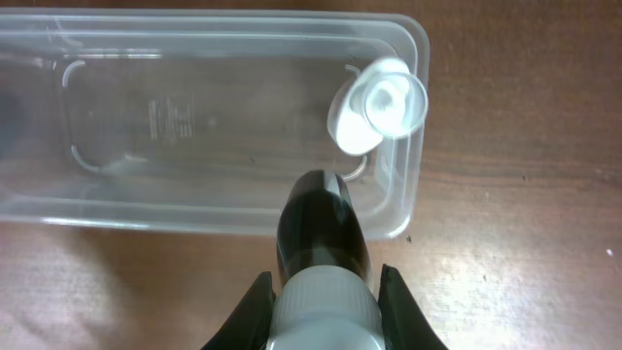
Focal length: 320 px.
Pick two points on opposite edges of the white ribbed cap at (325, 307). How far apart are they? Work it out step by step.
Real size ~ 2.5 cm
Edges: (274, 307), (378, 307)
Size in pixels = 378 - 274 = 104 px
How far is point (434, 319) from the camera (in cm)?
32.2
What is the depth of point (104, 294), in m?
0.339
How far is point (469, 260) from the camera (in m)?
0.305
